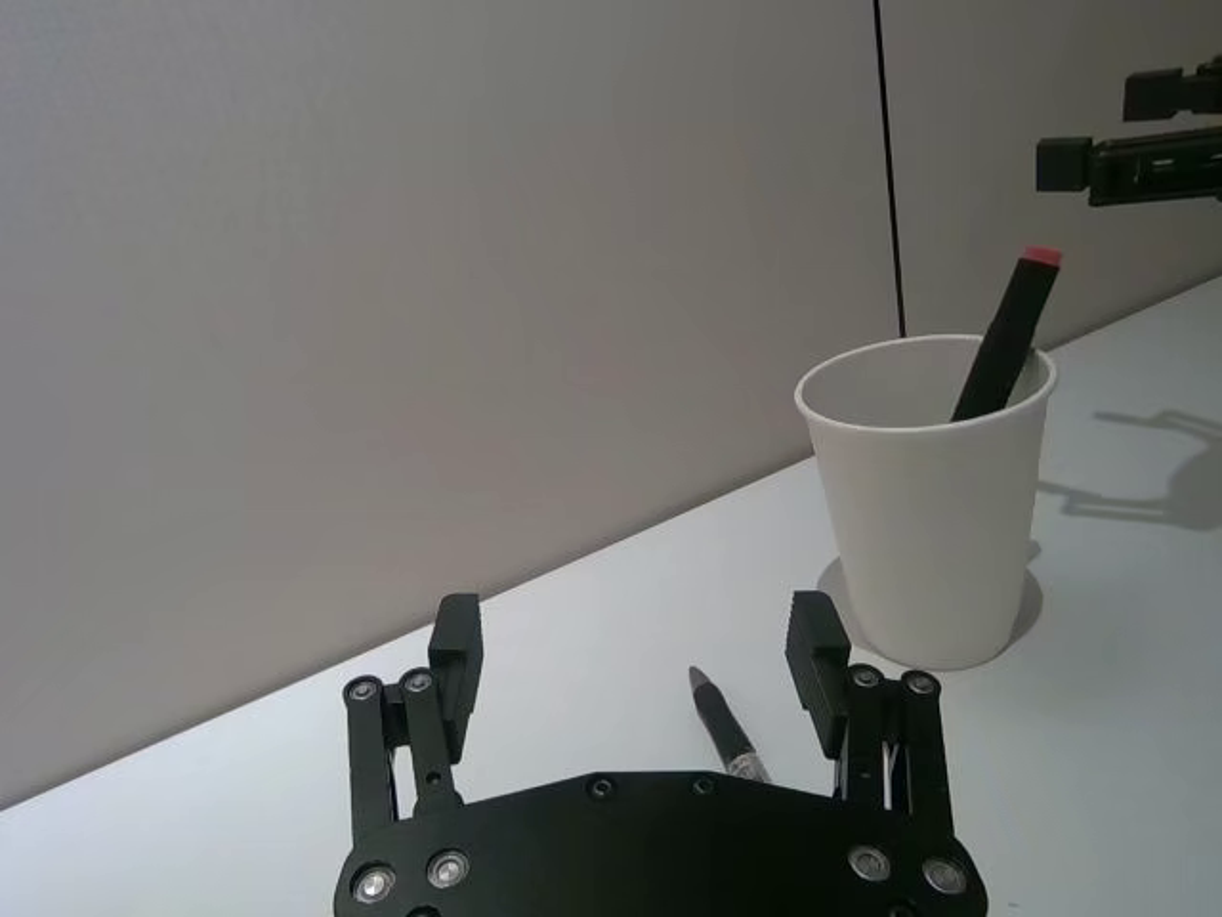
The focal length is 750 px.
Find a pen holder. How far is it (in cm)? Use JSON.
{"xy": [930, 495], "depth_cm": 25.1}
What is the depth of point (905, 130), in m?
0.435
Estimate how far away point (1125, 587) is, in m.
0.312
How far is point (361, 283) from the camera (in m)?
0.345
